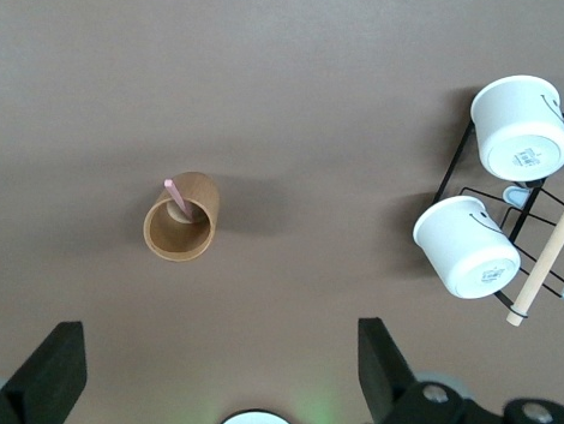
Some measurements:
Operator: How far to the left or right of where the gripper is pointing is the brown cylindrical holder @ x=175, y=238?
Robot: Left 3 inches.
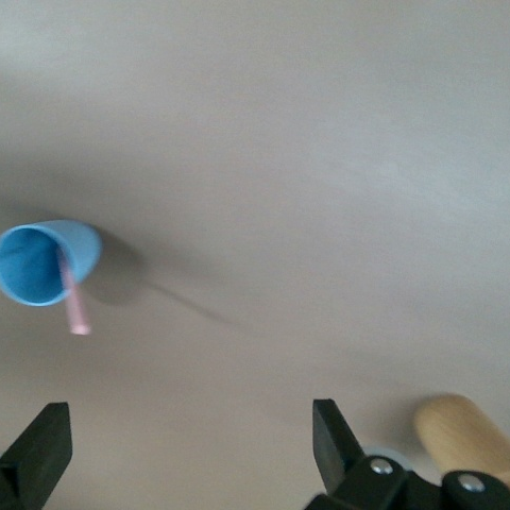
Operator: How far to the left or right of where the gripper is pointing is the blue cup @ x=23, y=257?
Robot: Left 7 inches.
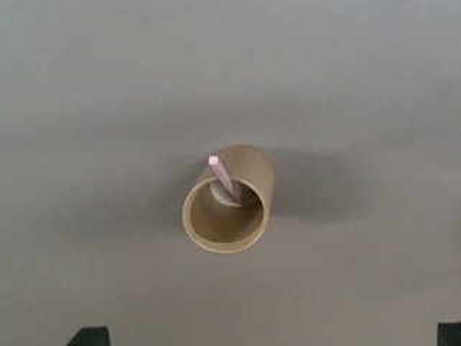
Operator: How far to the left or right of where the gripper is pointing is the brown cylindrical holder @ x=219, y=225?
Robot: Left 3 inches.
